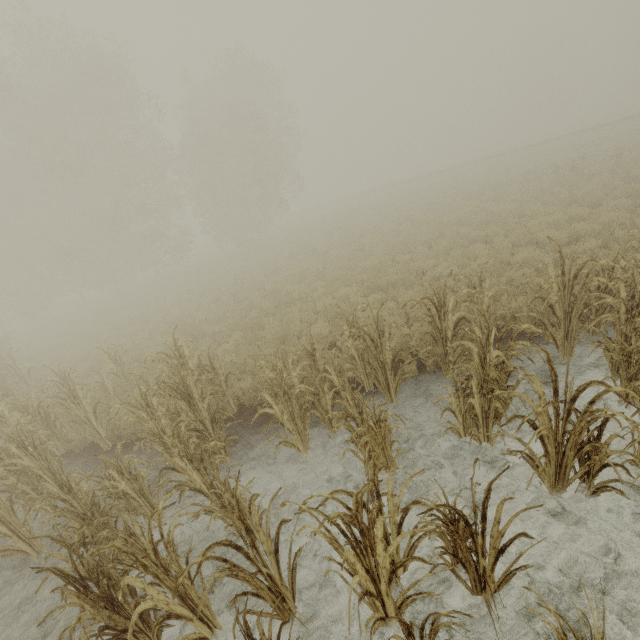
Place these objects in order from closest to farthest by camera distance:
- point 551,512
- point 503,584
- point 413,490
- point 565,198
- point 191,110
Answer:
point 503,584, point 551,512, point 413,490, point 565,198, point 191,110

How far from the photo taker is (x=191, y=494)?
17.0ft

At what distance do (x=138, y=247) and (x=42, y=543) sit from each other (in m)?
24.6

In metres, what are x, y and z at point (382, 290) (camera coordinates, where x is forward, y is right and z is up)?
(9.96, 1.95, 0.92)

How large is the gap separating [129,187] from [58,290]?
1027 centimetres

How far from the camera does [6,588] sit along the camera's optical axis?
15.2 ft

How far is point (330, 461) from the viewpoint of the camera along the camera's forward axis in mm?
4949

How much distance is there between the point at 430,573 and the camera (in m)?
2.61

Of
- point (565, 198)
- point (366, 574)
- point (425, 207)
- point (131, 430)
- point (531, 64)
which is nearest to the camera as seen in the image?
point (366, 574)

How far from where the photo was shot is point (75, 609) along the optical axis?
4066 millimetres

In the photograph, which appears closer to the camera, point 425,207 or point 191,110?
point 425,207

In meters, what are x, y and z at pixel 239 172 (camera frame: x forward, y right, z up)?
(26.64, -6.70, 12.28)

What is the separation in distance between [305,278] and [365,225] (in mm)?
9151

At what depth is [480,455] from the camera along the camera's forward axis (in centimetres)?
433

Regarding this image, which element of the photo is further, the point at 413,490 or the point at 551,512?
the point at 413,490

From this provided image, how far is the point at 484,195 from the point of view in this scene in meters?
16.7

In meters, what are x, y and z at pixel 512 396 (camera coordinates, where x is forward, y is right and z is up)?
(4.18, 2.51, -1.00)

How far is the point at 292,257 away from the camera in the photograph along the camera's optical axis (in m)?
18.4

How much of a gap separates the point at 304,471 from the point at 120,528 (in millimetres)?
3018

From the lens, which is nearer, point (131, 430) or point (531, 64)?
point (131, 430)

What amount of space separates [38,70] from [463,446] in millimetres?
32439
